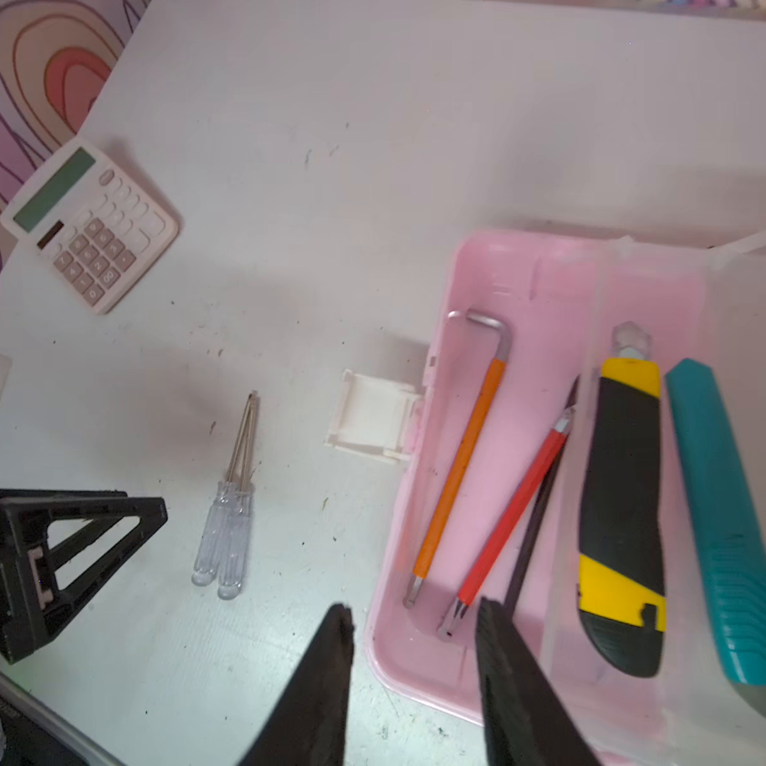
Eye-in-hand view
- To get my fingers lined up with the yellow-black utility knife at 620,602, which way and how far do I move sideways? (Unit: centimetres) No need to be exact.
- Right 10 cm.
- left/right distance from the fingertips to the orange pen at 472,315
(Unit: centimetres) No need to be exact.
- Right 6 cm.
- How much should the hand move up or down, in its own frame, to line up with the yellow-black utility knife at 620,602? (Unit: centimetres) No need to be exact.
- Down 9 cm.
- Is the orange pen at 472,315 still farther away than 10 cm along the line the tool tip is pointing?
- Yes.
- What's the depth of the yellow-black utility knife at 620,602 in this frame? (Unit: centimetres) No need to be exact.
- 20 cm.
